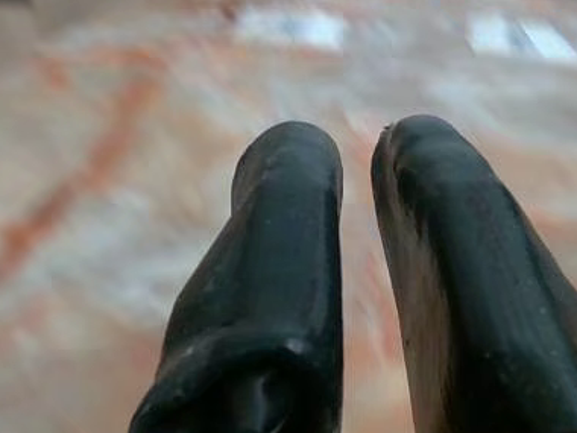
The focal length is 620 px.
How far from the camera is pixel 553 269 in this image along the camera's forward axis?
0.228 feet

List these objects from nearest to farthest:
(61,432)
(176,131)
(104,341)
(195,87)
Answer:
(61,432) → (104,341) → (176,131) → (195,87)

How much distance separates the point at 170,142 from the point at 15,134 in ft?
0.361

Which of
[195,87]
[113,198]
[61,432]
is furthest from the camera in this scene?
[195,87]

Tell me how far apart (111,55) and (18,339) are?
375 mm

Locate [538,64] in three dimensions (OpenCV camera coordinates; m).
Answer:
(0.223, -0.135, 0.531)

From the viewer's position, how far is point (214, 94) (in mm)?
485

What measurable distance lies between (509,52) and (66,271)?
1.463 feet

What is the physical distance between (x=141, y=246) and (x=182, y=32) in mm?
385

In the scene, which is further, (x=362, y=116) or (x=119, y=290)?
(x=362, y=116)

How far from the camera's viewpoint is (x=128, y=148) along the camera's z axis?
1.351 ft

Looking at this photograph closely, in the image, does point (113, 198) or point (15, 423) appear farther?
point (113, 198)

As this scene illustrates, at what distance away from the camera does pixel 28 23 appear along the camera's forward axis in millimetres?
856

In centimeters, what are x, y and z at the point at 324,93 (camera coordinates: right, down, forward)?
(2.9, -9.6, 48.1)

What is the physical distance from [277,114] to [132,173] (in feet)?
0.392

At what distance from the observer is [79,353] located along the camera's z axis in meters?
0.254

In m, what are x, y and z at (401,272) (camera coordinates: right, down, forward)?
(0.016, 0.008, 0.084)

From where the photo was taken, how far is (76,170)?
38.8cm

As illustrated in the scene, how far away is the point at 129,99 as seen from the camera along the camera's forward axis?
484 mm

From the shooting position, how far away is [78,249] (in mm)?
315

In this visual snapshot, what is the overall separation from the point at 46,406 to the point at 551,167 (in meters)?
0.305

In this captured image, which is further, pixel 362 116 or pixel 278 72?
pixel 278 72

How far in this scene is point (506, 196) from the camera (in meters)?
0.074
